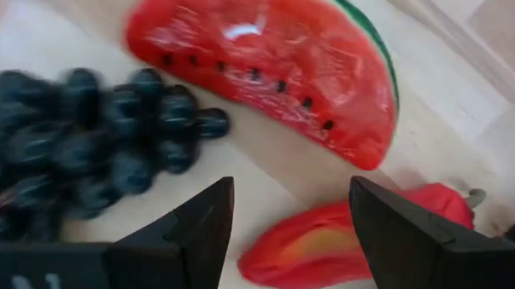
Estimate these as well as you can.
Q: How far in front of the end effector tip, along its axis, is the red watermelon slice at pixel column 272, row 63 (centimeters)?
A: ~2.7 cm
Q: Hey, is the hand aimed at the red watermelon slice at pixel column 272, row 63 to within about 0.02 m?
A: No
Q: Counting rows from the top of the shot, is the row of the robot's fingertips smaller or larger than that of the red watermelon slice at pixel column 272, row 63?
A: Larger
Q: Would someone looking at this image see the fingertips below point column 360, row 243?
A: No
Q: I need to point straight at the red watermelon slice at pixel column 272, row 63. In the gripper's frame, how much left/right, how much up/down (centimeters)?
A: Left by 0.9 cm / up by 4.5 cm
